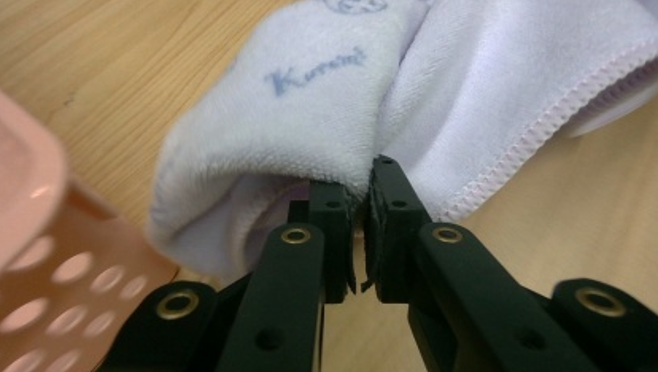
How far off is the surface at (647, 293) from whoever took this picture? Approx. 132 mm
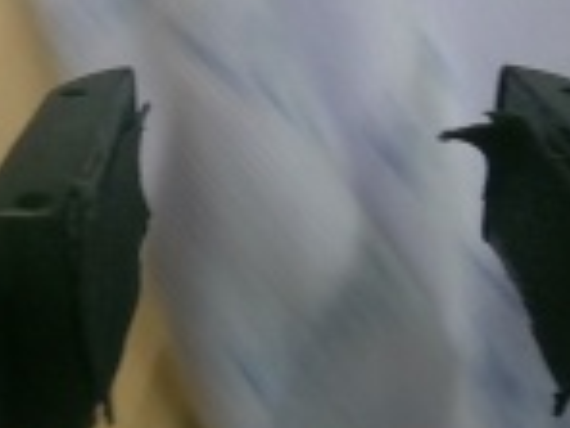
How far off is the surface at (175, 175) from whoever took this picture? Approx. 131 mm
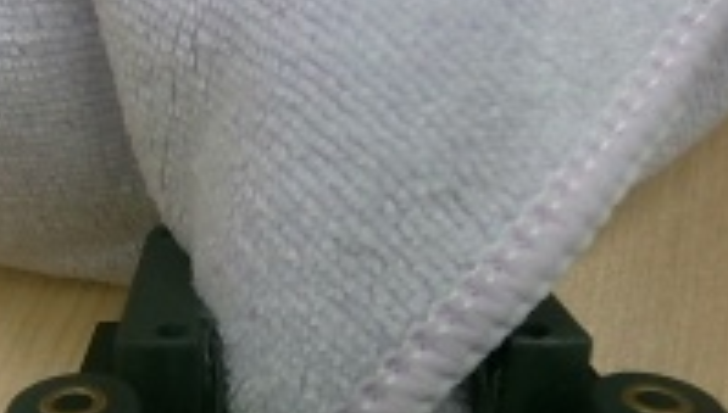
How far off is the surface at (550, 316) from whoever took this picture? Approx. 82 mm
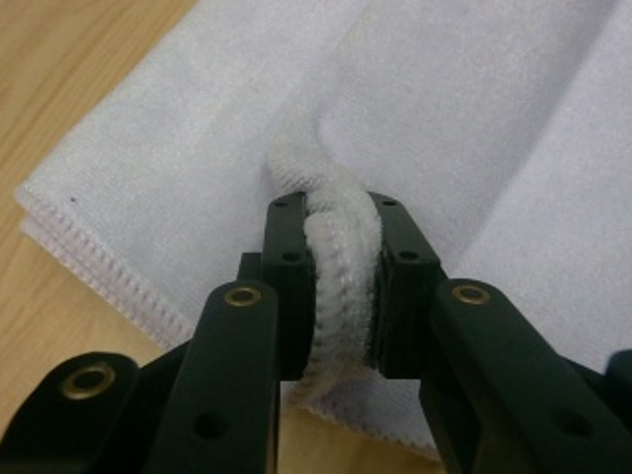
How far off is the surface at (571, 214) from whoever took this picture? Approx. 110 mm
